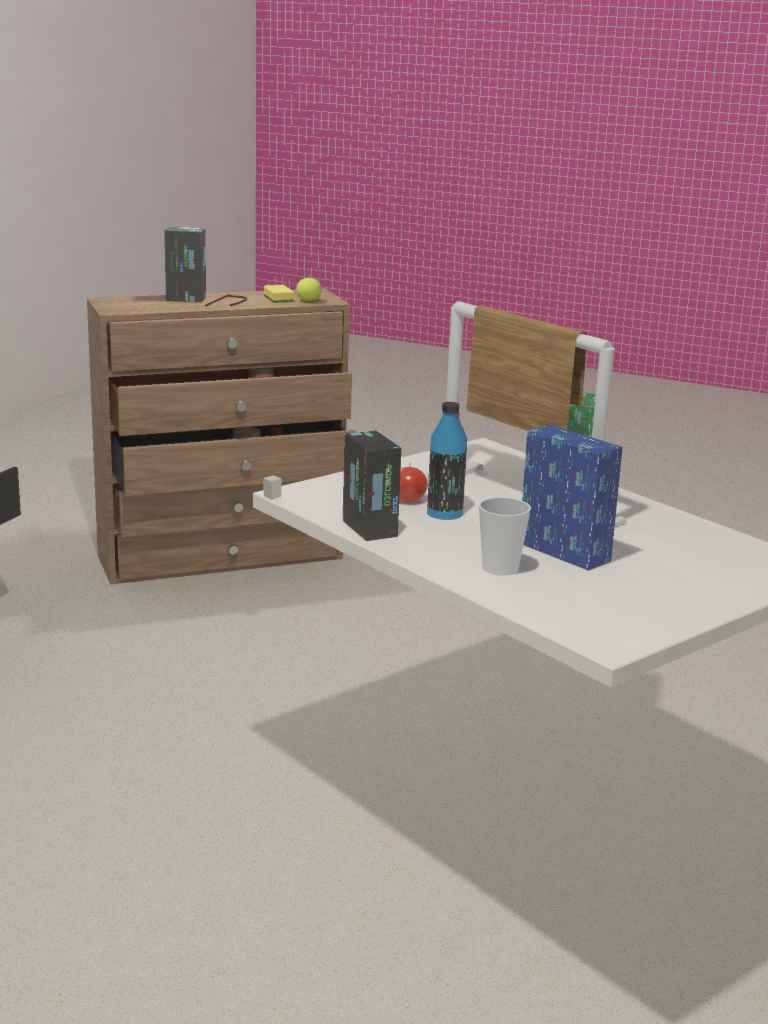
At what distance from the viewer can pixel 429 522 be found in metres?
2.42

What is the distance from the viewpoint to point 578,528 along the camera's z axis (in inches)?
88.18

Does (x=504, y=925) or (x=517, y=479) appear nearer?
(x=504, y=925)

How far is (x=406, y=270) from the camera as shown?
618.7 cm

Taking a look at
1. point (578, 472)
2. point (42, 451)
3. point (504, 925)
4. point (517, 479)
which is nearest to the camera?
point (578, 472)

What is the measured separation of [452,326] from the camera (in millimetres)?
2544

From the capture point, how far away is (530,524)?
2.31 metres

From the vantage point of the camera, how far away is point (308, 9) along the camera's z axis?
19.676 ft

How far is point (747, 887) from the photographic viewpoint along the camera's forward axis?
2.52 meters

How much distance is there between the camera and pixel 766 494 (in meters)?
4.53

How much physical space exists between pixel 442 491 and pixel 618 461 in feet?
1.13

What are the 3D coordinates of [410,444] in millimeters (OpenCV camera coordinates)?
(94, -239, 4889)

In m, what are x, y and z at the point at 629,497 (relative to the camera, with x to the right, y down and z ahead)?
(0.459, -0.027, 2.580)

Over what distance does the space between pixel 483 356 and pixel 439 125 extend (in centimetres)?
368.5

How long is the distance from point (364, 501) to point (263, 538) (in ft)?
4.89

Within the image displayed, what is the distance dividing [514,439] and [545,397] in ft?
8.52

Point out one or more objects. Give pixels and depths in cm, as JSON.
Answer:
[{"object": "cup", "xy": [502, 534], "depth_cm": 218.0}, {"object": "bottle", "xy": [447, 466], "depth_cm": 240.2}]

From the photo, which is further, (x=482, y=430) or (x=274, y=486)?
(x=482, y=430)
